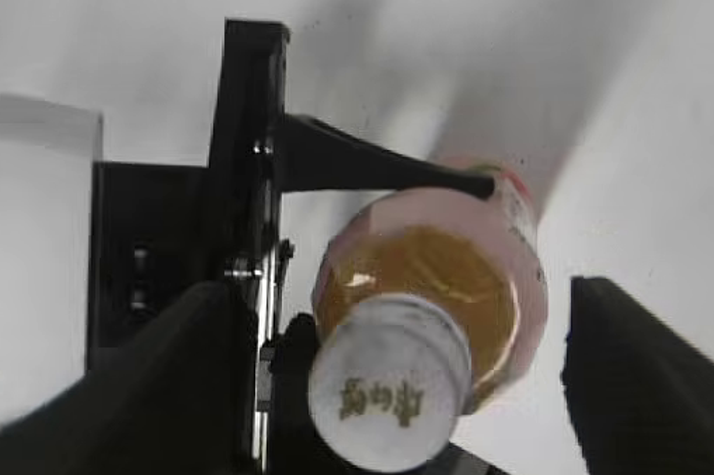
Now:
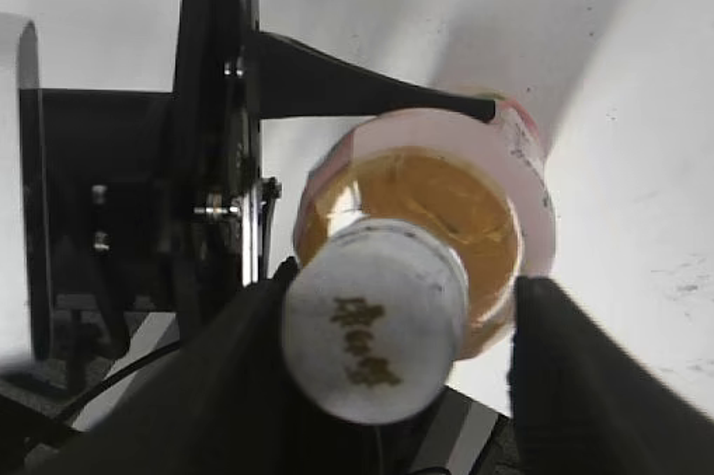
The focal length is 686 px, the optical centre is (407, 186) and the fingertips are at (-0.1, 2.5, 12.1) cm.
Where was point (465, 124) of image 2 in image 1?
[466, 202]
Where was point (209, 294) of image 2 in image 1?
[233, 349]
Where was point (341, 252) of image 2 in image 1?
[360, 322]
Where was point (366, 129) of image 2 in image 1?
[381, 207]
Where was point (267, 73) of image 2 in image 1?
[293, 152]
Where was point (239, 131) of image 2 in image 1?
[262, 200]
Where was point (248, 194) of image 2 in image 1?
[268, 256]
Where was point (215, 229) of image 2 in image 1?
[238, 288]
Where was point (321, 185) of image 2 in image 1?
[341, 256]
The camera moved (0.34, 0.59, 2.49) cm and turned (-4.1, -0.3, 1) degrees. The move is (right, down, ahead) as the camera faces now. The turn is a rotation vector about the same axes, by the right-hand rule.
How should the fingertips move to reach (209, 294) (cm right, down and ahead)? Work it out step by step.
Match in image 1: (233, 349)
Lens distortion: small
Corrected for the turn = (233, 349) rotated by (4.1, 0.3, -1) degrees = (242, 301)
Disparity in x = 242 - 209 = 33 px
Pixels from centre = 242 - 407 = -165 px
Depth = (focal length * move right - pixels from centre * move ahead) / disparity = (686 * 0.34 - (-165) * 2.49) / 33 = (233.24 - (-410.85)) / 33 = 644.09 / 33 = 19.5 cm
Right of the camera = (x - centre x) * depth / focal length = (209 - 407) * 19.5 / 686 = -5.6 cm
Down from the camera = (y - centre y) * depth / focal length = (294 - 186) * 19.5 / 686 = 3.1 cm
Offset = (right, down, depth) - fingertips = (-5.6, 3.1, 19.5) - (-0.1, 2.5, 12.1) = (-5.5, 0.6, 7.4) cm
Between the fingers? no
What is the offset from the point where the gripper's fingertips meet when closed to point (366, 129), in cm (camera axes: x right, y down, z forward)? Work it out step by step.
Match in image 1: (381, 207)
Lens distortion: small
Corrected for the turn = (381, 207) rotated by (4.1, 0.3, -1) degrees = (385, 158)
Disparity in y = 158 - 129 = 29 px
Pixels from centre = 158 - 186 = -28 px
Depth = (focal length * move down - pixels from centre * move ahead) / disparity = (686 * 0.59 - (-28) * 2.49) / 29 = (404.74 - (-69.72)) / 29 = 474.46 / 29 = 16.4 cm
Right of the camera = (x - centre x) * depth / focal length = (366 - 407) * 16.4 / 686 = -1.0 cm
Down from the camera = (y - centre y) * depth / focal length = (129 - 186) * 16.4 / 686 = -1.4 cm
Offset = (right, down, depth) - fingertips = (-1.0, -1.4, 16.4) - (-0.1, 2.5, 12.1) = (-0.9, -3.9, 4.3) cm
Between the fingers? no
